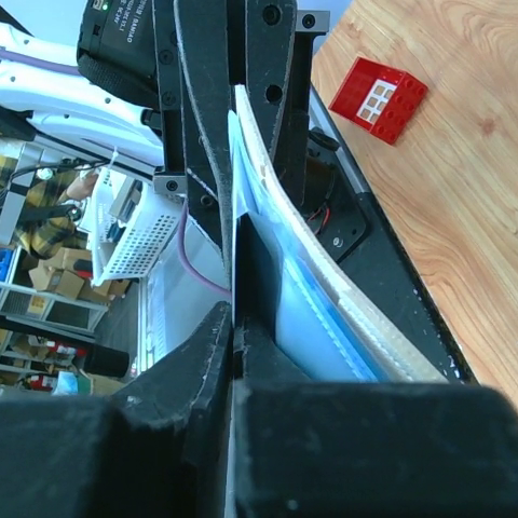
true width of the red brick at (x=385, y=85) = 6.2 cm.
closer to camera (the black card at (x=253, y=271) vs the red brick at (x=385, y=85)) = The black card.
